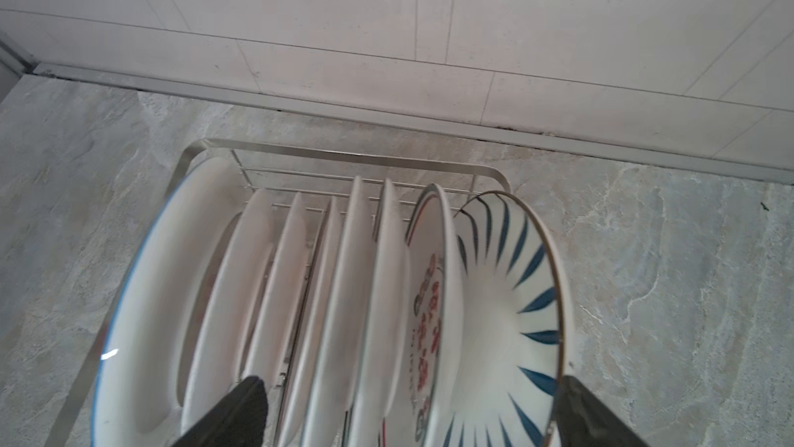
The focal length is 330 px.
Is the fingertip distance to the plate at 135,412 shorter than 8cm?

no

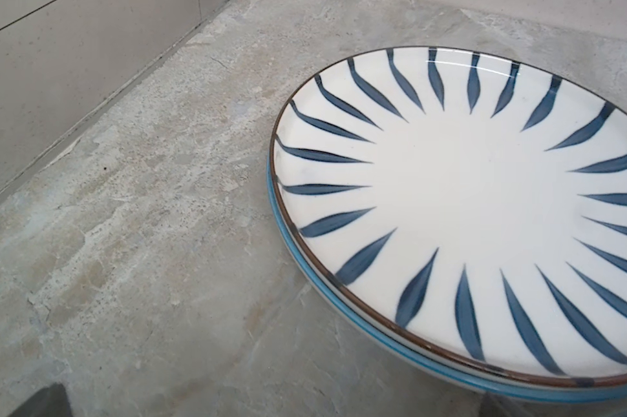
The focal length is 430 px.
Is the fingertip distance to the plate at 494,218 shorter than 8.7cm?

no

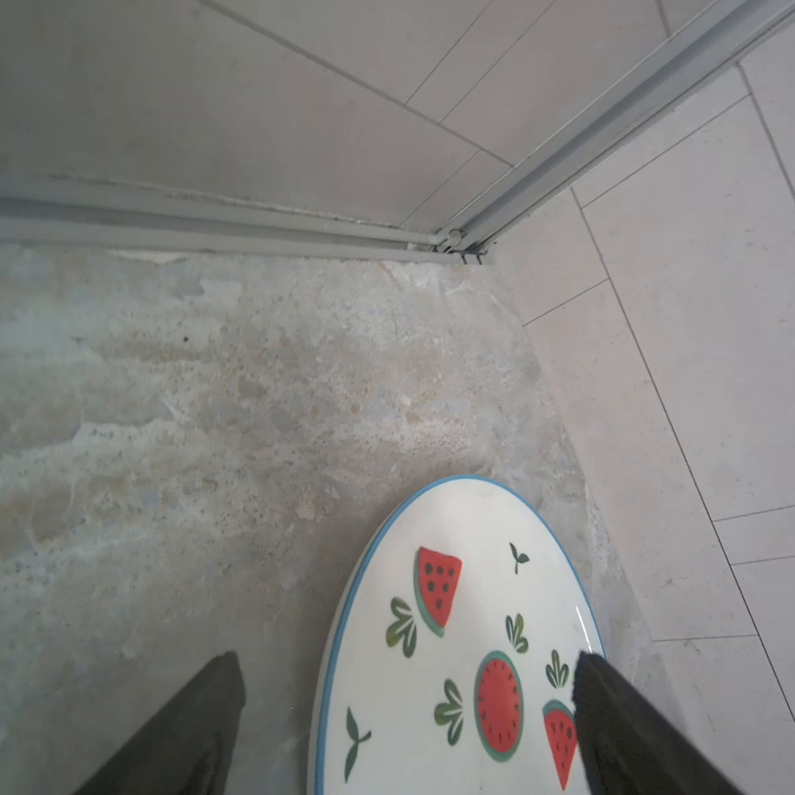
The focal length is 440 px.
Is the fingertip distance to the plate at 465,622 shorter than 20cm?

yes

